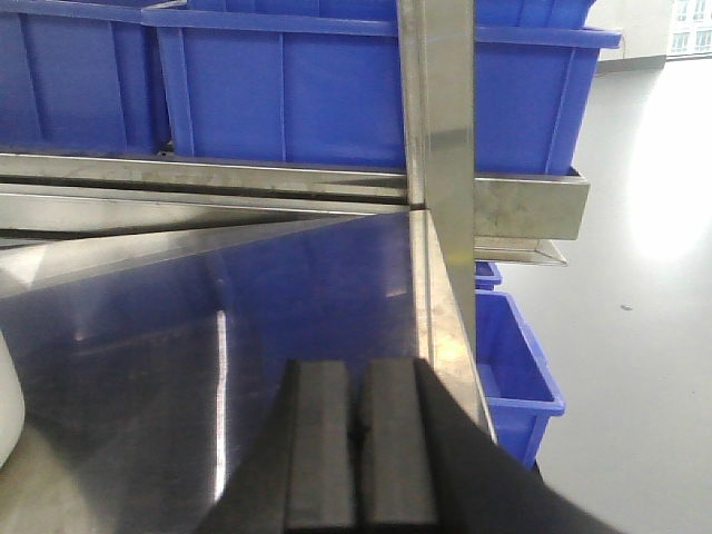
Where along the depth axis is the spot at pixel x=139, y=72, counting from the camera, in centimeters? 59.8 cm
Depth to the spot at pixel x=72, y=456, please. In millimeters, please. 277 mm
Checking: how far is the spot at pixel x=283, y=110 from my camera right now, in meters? 0.575 m
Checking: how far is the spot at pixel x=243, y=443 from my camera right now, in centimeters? 28.2 cm
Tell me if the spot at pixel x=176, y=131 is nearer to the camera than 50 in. yes
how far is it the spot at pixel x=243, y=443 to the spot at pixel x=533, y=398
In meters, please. 0.745 m
